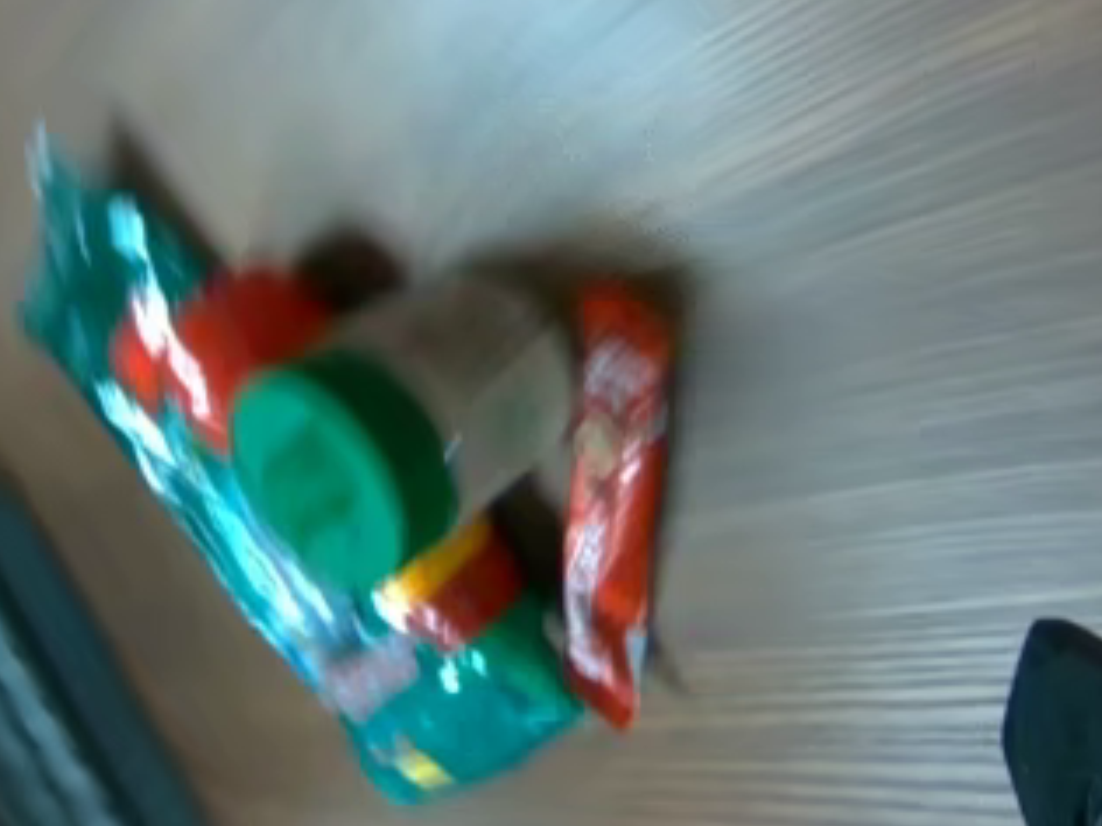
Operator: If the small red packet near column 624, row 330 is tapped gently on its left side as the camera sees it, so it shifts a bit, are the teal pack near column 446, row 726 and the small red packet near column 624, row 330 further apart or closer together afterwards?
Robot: Further apart
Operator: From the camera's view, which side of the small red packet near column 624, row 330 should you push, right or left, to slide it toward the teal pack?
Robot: Right
